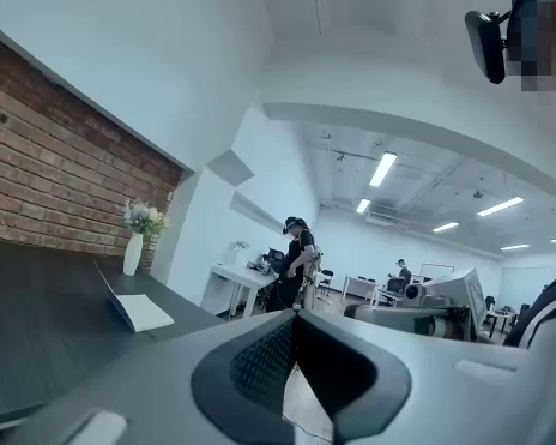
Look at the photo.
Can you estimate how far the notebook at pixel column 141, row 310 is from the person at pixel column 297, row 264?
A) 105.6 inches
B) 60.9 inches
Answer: B) 60.9 inches
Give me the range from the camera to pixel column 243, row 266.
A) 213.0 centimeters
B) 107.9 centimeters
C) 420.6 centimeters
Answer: A) 213.0 centimeters
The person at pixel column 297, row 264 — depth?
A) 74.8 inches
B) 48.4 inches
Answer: A) 74.8 inches
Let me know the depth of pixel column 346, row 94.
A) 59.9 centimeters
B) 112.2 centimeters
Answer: B) 112.2 centimeters
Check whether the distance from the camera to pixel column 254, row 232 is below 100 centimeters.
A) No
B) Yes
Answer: A) No
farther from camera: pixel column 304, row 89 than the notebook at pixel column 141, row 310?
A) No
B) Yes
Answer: B) Yes
